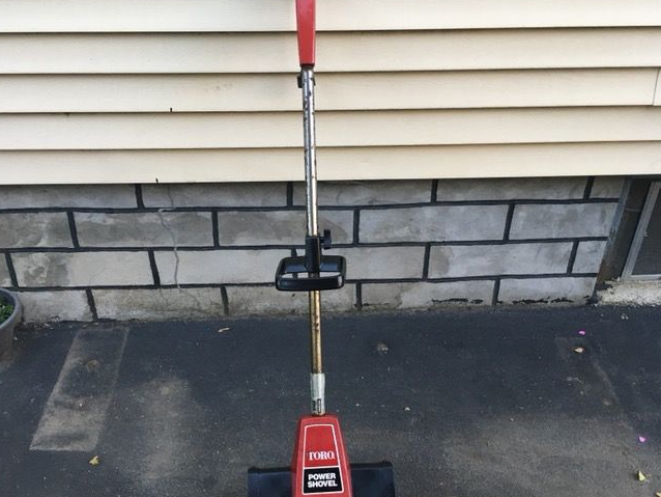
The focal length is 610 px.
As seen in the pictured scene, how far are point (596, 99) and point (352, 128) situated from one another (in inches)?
40.2

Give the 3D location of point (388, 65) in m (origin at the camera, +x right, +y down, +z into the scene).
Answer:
(0.23, -0.72, 2.46)

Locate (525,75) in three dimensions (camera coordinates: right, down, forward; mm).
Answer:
(796, -705, 2550)

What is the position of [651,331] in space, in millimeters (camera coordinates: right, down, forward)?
(1589, 413, 3086)

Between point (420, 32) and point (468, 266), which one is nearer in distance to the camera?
point (420, 32)

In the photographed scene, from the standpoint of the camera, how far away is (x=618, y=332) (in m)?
3.07

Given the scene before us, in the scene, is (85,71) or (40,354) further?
(40,354)

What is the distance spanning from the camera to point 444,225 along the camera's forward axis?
297cm

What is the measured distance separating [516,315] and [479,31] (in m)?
1.45

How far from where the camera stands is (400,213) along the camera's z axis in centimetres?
292

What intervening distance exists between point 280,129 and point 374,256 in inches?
32.1

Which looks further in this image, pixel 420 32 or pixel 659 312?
pixel 659 312

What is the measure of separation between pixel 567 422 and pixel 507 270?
2.81 feet

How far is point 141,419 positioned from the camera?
2.49 metres

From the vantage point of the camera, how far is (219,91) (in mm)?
2468

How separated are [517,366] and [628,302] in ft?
2.92

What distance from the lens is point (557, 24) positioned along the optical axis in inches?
95.6

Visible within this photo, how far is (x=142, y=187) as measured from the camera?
275 centimetres

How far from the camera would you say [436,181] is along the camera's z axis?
9.38ft

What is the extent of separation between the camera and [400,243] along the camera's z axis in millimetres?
2993

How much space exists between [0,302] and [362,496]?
1998 millimetres
